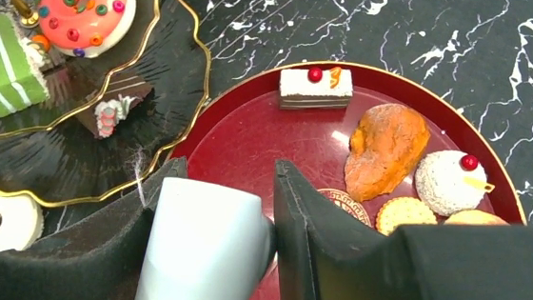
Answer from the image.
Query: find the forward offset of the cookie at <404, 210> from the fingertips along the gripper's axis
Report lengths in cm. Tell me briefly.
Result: Approx. 7.7 centimeters.
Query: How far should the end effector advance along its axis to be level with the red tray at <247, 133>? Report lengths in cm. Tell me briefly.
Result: Still 15.9 centimeters.
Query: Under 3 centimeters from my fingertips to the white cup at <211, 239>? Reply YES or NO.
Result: NO
